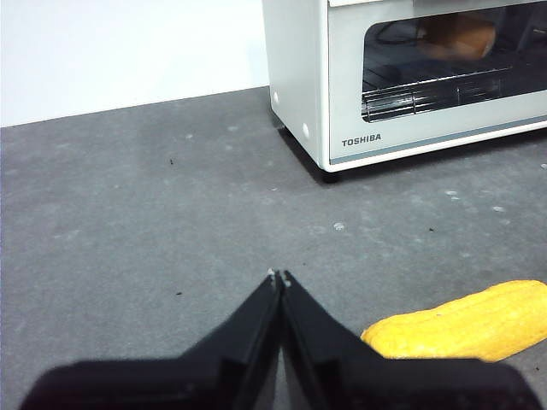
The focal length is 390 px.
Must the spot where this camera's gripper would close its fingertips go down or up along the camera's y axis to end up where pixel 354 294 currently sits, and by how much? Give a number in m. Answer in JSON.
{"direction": "down", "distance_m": 0.036}

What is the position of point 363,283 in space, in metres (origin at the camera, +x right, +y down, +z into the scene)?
(0.063, 0.059, 0.294)

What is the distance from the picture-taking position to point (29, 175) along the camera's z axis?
0.504 meters

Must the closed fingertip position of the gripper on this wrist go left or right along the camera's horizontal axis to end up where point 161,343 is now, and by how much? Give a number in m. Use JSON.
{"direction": "left", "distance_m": 0.081}

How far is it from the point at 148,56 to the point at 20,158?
270 mm

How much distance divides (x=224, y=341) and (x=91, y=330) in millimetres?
237

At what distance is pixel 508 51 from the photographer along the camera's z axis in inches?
14.94

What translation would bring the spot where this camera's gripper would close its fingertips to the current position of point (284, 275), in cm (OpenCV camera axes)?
(0.0, -0.6, 0.8)

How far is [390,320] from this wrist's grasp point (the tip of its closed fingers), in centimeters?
11.0

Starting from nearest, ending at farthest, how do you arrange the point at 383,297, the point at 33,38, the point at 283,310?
the point at 283,310, the point at 383,297, the point at 33,38

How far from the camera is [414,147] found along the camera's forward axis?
40.4cm

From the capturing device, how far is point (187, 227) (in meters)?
0.376

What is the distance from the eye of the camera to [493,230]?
0.335m

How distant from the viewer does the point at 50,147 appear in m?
0.581

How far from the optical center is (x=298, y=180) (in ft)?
1.432

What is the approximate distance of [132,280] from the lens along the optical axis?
0.319 metres

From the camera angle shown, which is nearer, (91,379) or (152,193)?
(91,379)

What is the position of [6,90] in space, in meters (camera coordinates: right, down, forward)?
(-0.454, -0.191, 0.646)

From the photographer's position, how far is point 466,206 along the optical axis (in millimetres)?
367

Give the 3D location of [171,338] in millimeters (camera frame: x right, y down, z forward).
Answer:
(-74, 91, 267)

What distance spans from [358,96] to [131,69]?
0.487 metres

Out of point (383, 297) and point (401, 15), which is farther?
point (401, 15)

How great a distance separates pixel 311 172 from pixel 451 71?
0.174m

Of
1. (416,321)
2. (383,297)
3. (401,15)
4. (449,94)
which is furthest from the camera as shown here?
(449,94)

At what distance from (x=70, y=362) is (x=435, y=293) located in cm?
25.4

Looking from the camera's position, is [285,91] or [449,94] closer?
[449,94]

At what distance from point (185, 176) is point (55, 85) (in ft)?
1.219
